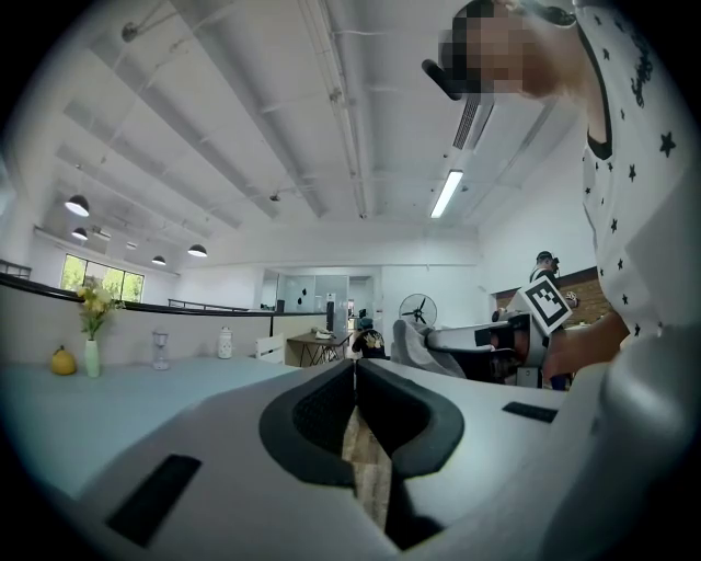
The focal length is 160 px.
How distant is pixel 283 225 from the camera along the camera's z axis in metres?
4.52

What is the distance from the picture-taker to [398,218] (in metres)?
4.03

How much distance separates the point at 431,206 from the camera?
346.4 centimetres

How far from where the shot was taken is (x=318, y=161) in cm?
262.8

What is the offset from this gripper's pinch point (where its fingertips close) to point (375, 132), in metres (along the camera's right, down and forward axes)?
(0.340, -2.216, 1.851)

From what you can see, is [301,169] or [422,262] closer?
[301,169]

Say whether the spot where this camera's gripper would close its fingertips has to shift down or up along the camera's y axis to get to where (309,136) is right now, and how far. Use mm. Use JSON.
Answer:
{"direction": "up", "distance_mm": 2284}

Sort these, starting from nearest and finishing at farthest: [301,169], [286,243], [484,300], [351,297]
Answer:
[301,169] → [484,300] → [286,243] → [351,297]

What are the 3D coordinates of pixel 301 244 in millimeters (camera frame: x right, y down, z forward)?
(-1361, -904, 4358)

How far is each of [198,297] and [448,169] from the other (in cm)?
751.9

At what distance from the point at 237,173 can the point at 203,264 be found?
3779mm

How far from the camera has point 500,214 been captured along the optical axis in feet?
8.87

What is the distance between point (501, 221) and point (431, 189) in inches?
66.88

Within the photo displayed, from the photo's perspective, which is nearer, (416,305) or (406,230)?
(416,305)

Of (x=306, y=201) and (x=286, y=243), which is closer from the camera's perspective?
(x=306, y=201)

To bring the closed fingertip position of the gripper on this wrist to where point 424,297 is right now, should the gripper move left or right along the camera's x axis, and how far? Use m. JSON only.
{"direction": "right", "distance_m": 1.481}

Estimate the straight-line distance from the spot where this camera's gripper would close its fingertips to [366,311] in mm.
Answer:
6200

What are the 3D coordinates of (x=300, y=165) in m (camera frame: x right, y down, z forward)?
(-0.971, -2.138, 2.725)

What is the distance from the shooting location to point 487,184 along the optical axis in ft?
7.43

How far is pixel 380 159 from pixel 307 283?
452.8cm

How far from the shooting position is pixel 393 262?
387.1 centimetres

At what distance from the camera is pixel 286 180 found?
308.8 centimetres

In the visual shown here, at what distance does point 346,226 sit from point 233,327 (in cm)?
374.2

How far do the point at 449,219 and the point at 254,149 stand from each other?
14.667ft

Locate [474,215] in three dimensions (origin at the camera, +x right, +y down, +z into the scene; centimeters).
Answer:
(290.6, -148.0, 323.2)

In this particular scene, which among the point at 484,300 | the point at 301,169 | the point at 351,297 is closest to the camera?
the point at 301,169

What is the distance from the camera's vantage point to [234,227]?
14.576ft
